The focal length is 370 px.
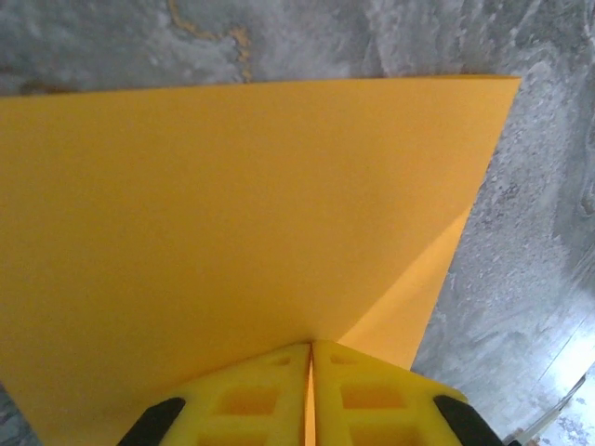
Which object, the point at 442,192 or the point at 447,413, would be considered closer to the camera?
the point at 447,413

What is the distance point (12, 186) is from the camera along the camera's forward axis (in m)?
0.041

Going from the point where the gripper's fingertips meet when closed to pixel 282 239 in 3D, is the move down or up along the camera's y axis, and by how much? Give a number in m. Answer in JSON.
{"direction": "up", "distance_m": 0.032}

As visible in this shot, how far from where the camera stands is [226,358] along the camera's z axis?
7.5 cm

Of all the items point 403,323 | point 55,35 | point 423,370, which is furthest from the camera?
point 423,370

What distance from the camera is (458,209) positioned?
94 millimetres

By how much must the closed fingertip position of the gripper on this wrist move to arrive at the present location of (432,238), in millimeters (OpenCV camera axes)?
(32, -31, 1)

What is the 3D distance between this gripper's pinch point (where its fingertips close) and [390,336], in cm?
3.1

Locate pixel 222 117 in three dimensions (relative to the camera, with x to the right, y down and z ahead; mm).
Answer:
(-11, -14, 50)

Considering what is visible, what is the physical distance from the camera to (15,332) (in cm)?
5.0

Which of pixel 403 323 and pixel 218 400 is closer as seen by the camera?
pixel 218 400

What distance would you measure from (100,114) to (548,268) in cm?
19.0

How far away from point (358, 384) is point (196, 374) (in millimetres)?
32

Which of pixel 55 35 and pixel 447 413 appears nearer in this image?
pixel 55 35

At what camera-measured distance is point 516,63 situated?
0.259 ft

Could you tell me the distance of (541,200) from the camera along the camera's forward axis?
0.408 ft

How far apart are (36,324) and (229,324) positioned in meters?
0.031

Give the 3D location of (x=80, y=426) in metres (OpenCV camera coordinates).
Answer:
(-0.040, 0.036, 0.064)

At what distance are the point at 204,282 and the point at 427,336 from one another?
9.7cm

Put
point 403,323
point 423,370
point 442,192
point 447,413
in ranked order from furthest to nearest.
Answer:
point 423,370 → point 403,323 → point 442,192 → point 447,413

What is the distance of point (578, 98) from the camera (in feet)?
0.336

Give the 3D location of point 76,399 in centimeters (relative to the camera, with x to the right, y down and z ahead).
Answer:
(-3.8, 3.0, 6.1)

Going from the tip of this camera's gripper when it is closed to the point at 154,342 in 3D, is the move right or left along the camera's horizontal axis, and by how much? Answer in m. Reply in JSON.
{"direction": "left", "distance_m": 0.027}

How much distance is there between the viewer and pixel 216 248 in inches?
2.36

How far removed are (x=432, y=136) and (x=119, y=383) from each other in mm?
76

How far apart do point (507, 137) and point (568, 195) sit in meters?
0.067

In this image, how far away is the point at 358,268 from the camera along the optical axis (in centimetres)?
8.4
